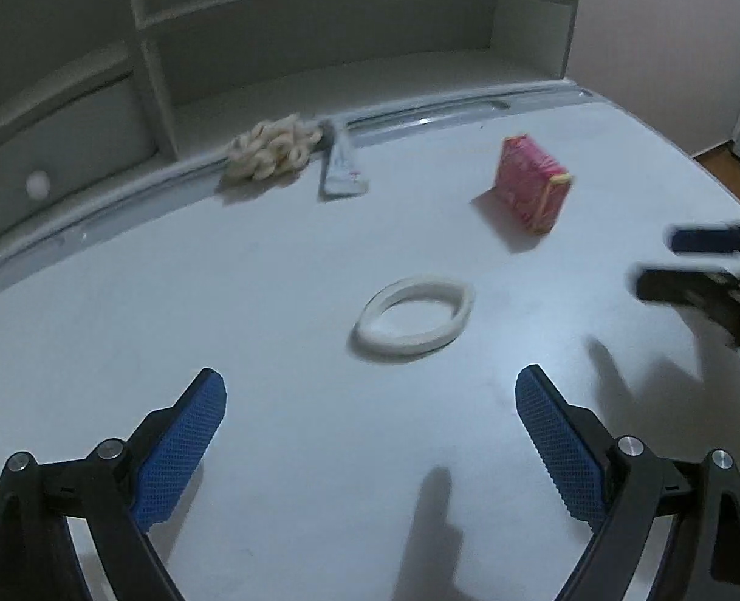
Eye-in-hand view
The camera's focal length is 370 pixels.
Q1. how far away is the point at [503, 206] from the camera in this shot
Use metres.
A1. 0.235 metres.

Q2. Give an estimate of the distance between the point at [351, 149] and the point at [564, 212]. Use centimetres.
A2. 16.1 centimetres.

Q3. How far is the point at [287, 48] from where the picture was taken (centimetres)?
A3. 36.1 centimetres.

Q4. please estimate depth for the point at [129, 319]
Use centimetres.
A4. 18.2 centimetres.

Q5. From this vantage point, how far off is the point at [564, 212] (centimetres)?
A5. 23.2 centimetres.

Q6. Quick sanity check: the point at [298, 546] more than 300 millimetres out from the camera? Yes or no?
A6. No.

